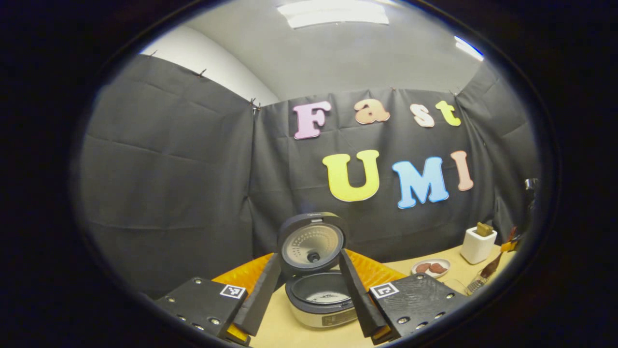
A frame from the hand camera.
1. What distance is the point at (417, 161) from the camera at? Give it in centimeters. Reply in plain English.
From where the picture was taken, the point at (417, 161) is about 82 cm away.
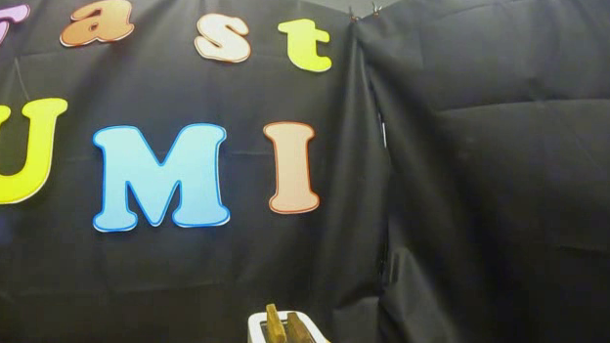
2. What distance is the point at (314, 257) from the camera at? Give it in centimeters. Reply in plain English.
From where the picture was taken, the point at (314, 257) is about 100 cm away.
